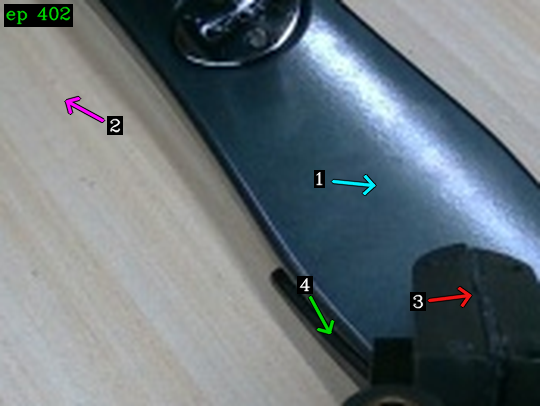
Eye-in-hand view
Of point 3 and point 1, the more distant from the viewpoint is point 1.
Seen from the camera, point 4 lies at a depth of 0.118 metres.
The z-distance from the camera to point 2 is 0.162 metres.
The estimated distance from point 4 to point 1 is 0.028 metres.
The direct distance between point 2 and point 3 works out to 0.109 metres.
